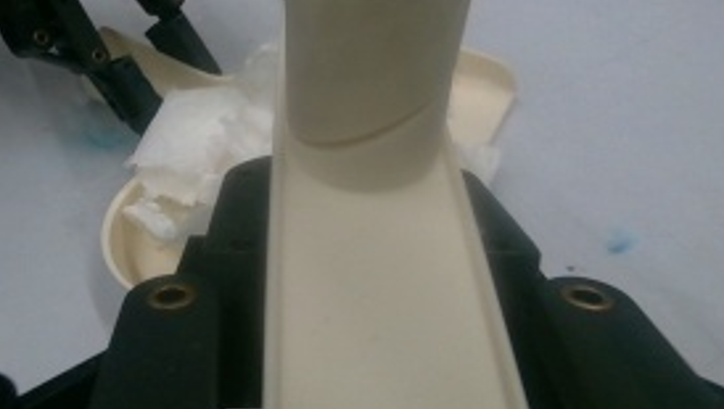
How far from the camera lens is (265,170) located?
103 mm

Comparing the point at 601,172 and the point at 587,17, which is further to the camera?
the point at 587,17

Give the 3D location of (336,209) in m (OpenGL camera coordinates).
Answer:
(-0.004, -0.001, -0.088)

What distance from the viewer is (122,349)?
61 millimetres

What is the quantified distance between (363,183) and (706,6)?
315 mm

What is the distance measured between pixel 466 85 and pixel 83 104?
0.183 metres

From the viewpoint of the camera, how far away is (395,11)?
0.250 ft

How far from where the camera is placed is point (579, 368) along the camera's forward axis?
0.064 metres

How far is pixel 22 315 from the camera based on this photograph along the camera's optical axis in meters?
0.192

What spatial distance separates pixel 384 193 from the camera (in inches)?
3.59

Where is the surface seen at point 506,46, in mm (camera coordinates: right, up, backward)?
(72, 81, -299)

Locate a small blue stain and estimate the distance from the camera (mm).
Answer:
(616, 244), 222 mm

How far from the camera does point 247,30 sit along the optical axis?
0.304m

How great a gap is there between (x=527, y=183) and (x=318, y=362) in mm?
186

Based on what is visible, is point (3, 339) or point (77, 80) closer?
point (3, 339)

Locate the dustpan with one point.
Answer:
(141, 251)

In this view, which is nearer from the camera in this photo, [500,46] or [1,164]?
[1,164]

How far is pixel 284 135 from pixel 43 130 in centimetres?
20.3

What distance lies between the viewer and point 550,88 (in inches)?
10.97
